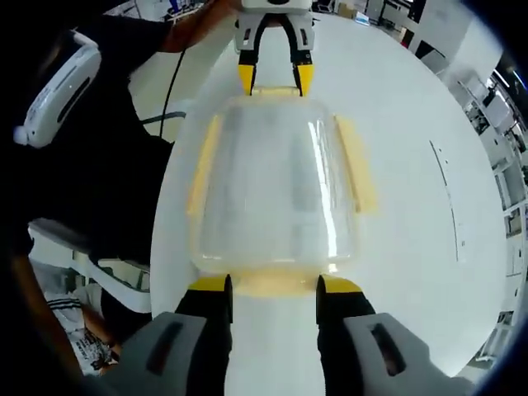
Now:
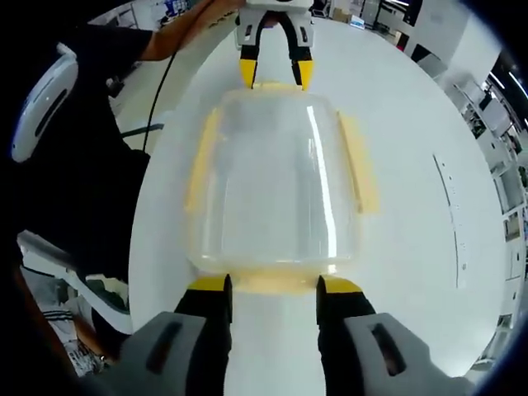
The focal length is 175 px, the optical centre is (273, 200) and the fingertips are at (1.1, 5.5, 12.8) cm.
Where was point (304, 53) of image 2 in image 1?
[304, 57]
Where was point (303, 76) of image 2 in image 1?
[302, 81]
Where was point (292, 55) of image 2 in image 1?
[293, 58]
